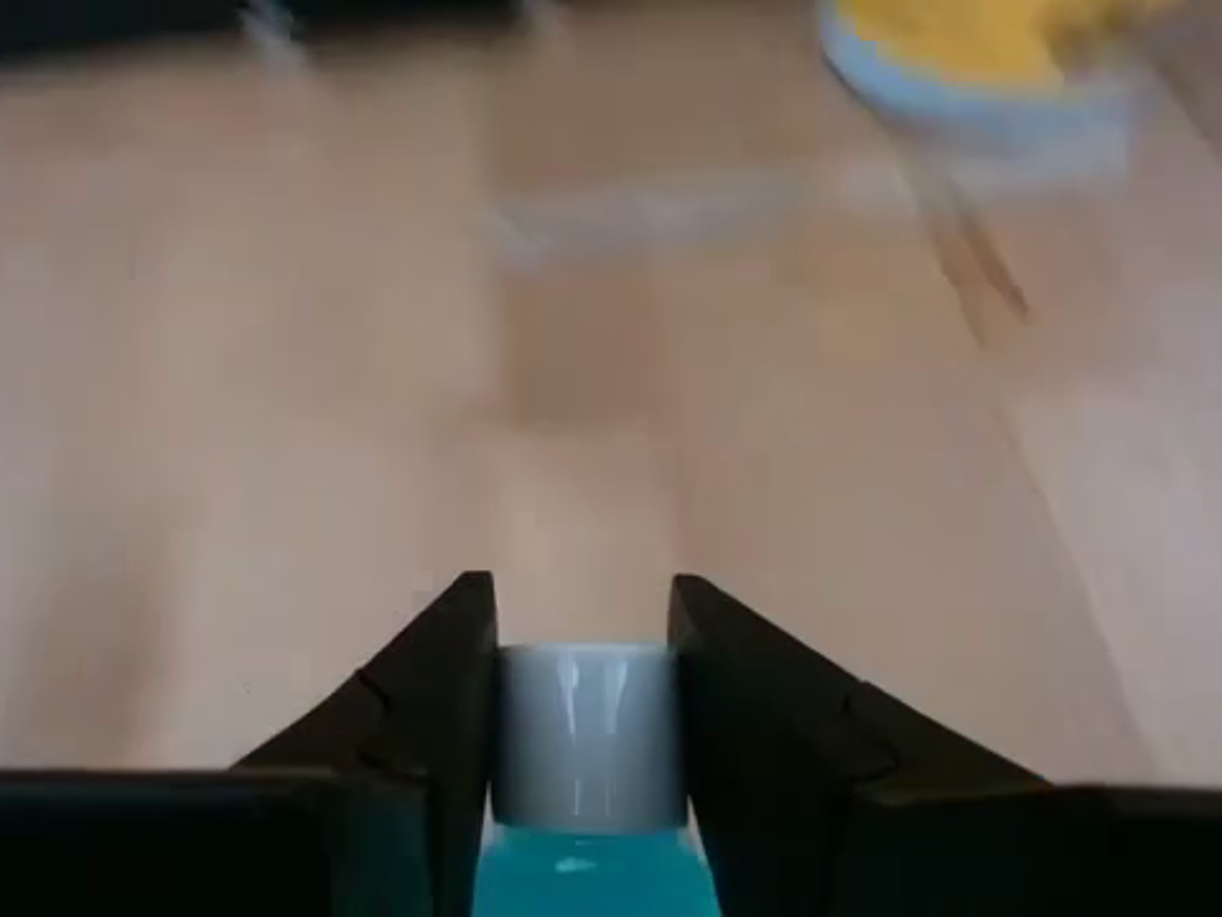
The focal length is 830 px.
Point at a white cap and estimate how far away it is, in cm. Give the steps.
Location: (586, 765)
Opposite edges: (590, 645), (590, 831)
Size in pixels = 831 − 645 = 186 px
Real size ≈ 1.9 cm
Distance = focal length × real size ÷ size in pixels = 830 × 1.9 ÷ 186 = 8.5 cm
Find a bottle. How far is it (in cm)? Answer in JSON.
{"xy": [576, 699], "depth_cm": 9.0}
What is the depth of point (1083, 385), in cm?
21.9
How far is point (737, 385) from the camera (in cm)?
23.0
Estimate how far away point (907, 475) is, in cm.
21.3
